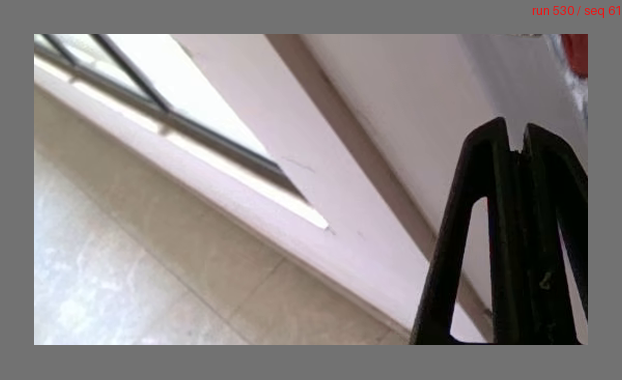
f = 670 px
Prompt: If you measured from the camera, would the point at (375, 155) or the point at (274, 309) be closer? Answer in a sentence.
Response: Comparing how far the point at (375, 155) and the point at (274, 309) are from the camera, the nearer is the point at (375, 155).

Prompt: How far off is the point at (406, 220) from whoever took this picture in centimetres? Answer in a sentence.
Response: From the lens, the point at (406, 220) is about 112.5 cm away.

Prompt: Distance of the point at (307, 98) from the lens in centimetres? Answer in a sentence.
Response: The z-distance from the camera to the point at (307, 98) is 97.1 cm.

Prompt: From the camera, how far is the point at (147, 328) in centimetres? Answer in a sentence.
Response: The camera sees the point at (147, 328) at a depth of 266.1 cm.

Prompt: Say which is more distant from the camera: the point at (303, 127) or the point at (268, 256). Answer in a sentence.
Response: Measured from the camera, the farther of the point at (303, 127) and the point at (268, 256) is the point at (268, 256).

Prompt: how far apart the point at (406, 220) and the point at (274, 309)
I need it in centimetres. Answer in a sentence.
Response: The estimated distance from the point at (274, 309) to the point at (406, 220) is 128.9 cm.

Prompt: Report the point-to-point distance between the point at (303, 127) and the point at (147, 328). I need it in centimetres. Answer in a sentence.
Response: The distance separating the point at (303, 127) and the point at (147, 328) is roughly 176.4 cm.

